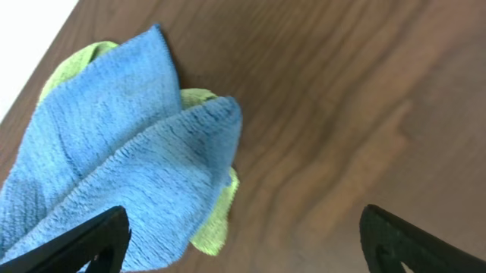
the yellow-green cloth at (208, 239) left-right relation to gripper = left
Gripper-view vertical move to the yellow-green cloth at (208, 239) = down
fingertip approach offset of the yellow-green cloth at (208, 239) (mm) = 48
